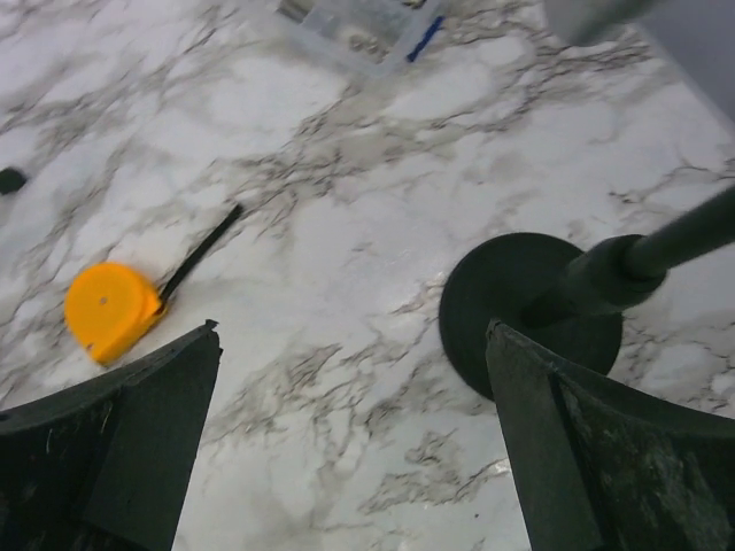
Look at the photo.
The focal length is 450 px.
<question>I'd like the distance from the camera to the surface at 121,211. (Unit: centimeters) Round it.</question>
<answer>33 centimeters</answer>
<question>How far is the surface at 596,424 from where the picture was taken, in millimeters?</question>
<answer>80 millimeters</answer>
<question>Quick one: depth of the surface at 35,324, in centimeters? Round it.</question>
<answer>32 centimeters</answer>
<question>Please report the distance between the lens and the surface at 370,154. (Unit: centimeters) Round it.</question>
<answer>32 centimeters</answer>
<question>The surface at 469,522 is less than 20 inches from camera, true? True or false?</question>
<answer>true</answer>
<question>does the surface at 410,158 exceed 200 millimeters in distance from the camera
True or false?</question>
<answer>true</answer>
